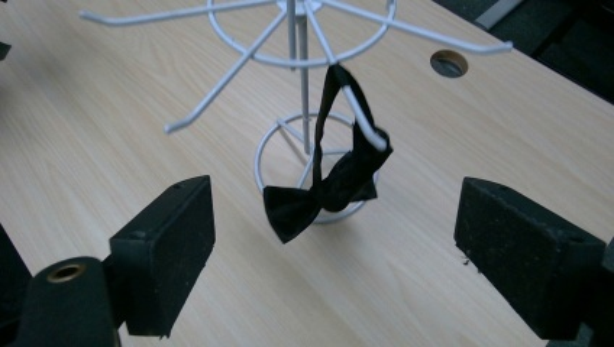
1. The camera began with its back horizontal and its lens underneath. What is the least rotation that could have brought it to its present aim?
Around 24°.
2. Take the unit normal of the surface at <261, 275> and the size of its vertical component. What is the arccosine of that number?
Around 0°.
